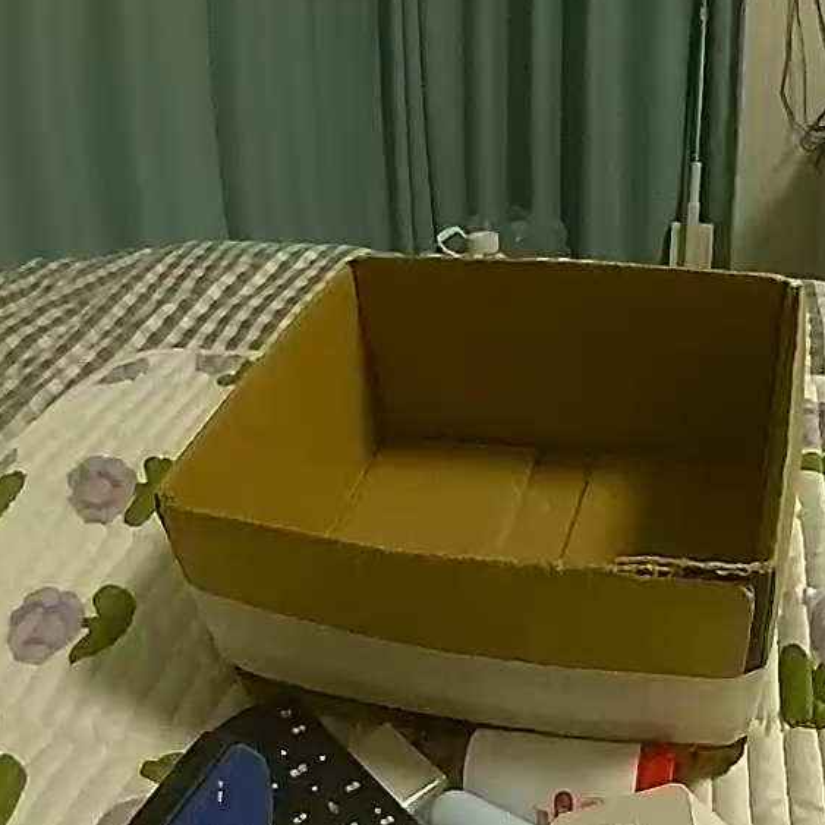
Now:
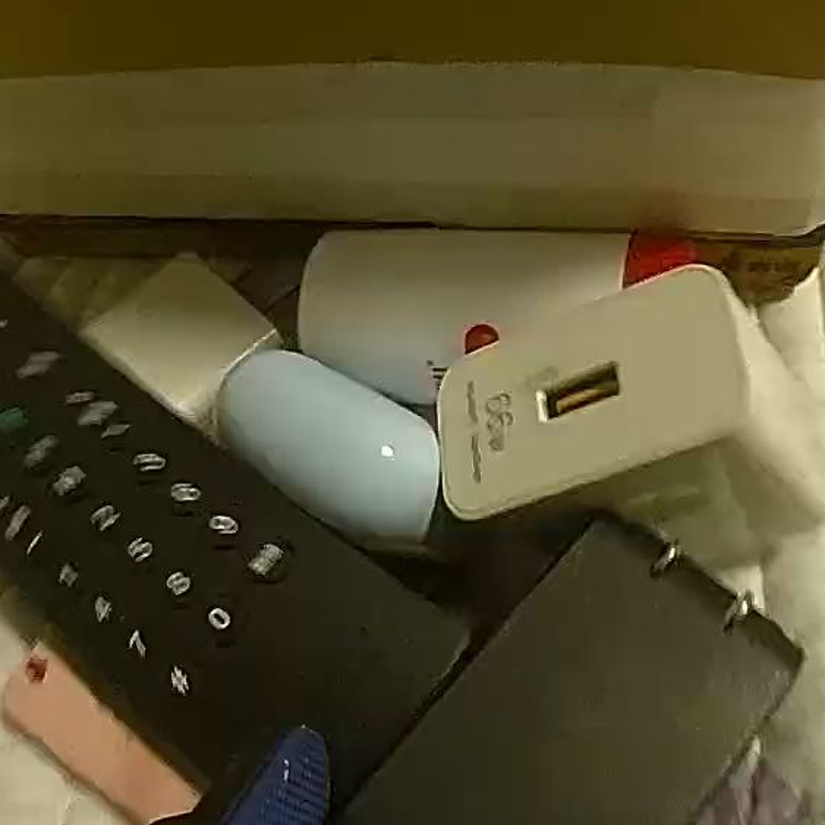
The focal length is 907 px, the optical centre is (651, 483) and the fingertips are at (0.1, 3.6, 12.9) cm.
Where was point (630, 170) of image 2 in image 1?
[639, 715]
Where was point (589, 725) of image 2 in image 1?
out of view
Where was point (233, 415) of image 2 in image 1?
[436, 817]
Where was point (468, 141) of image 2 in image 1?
[559, 697]
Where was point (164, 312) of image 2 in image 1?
[385, 755]
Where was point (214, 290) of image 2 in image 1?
[405, 747]
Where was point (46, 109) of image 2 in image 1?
[313, 640]
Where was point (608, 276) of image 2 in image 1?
[629, 767]
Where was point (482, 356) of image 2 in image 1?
[572, 816]
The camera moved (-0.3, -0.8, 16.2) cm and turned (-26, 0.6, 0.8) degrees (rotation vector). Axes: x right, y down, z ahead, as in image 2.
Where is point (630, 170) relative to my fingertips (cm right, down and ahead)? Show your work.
In image 1: (639, 715)
Lens distortion: too large to triangulate
Depth ≈ 14.7 cm
Right of the camera ≈ -0.4 cm
Down from the camera ≈ -5.3 cm
Offset = (right, down, depth) − fingertips = (-0.4, -5.3, 14.7) − (0.1, 3.6, 12.9) = (-0.5, -8.9, 1.8) cm
Between the fingers? no
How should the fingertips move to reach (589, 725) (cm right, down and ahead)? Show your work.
In image 1: out of view, so can't triangulate
Depth ≈ 11.2 cm
Right of the camera = (x − centre x) × depth ÷ focal length = (589 − 651) × 11.2 ÷ 907 = -0.8 cm
Down from the camera = (y − centre y) × depth ÷ focal length = (725 − 483) × 11.2 ÷ 907 = 3.0 cm
Offset = (right, down, depth) − fingertips = (-0.8, 3.0, 11.2) − (0.1, 3.6, 12.9) = (-0.9, -0.6, -1.7) cm
Between the fingers? yes
